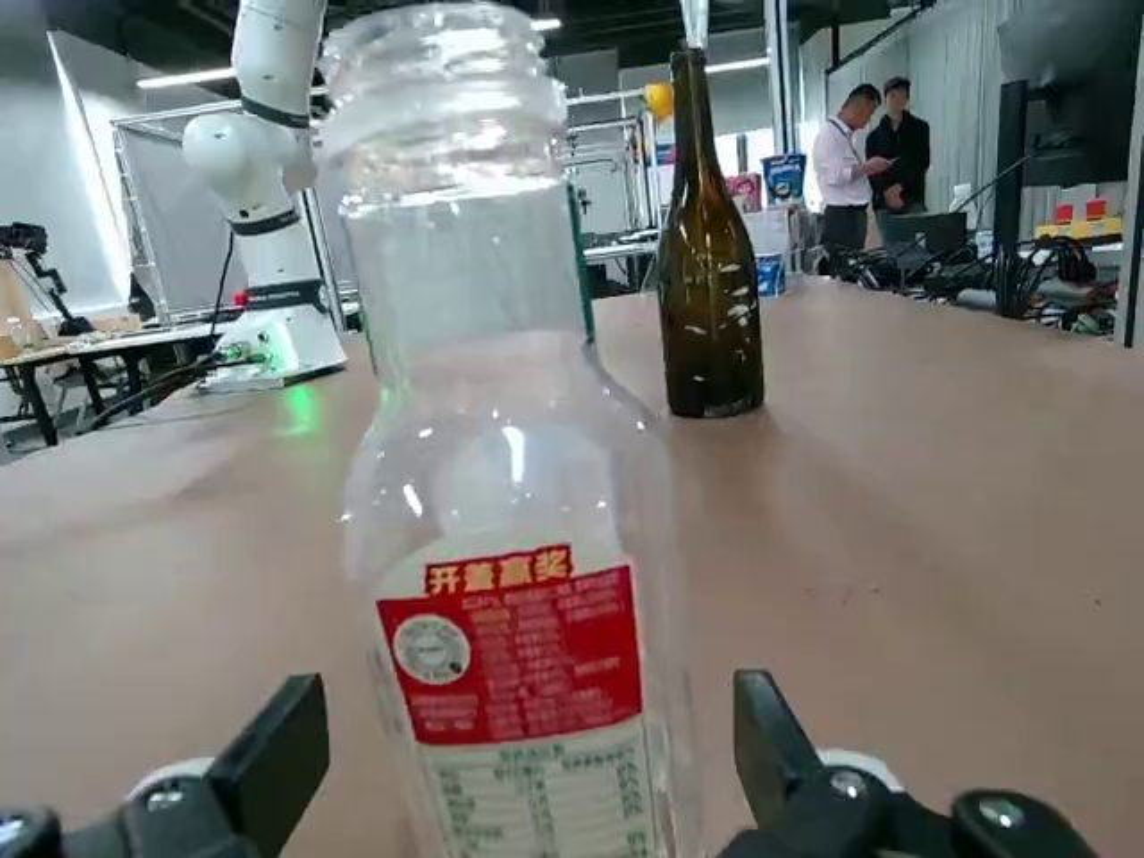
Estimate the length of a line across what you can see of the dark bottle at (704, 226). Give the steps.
Real size ≈ 29.1 cm
Edges: (693, 48), (716, 416)
Apparent size = √((716 - 693)² + (416 - 48)²) = 369 px
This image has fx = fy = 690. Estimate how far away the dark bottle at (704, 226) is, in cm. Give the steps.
Depth = focal length · real size / apparent size = 690 · 29.1 / 369 = 54.4 cm
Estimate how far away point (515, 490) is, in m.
0.11
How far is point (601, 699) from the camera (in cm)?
11.6
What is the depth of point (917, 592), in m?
0.30
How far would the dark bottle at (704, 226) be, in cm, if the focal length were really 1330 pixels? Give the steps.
Depth = focal length · real size / apparent size = 1330 · 29.1 / 369 = 104.9 cm
